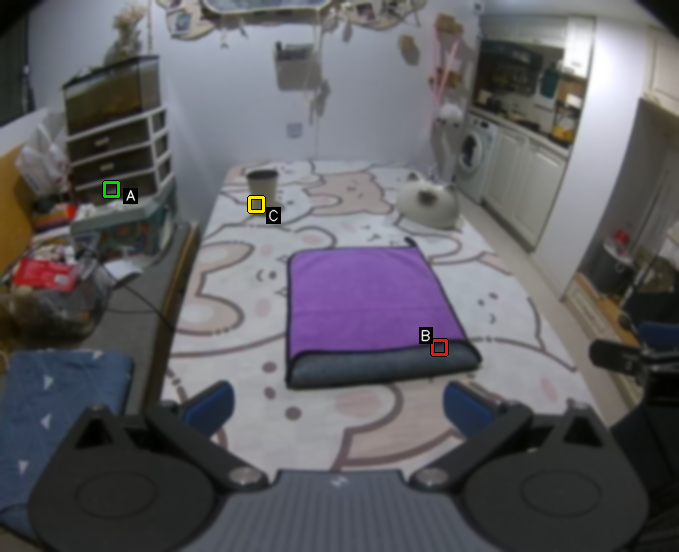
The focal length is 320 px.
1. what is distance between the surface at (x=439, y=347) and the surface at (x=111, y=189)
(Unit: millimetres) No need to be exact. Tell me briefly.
Looks like 1078 millimeters.
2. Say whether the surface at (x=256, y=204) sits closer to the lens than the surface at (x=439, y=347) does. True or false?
False
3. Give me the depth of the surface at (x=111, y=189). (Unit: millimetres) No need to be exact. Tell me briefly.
Maybe 803 millimeters.
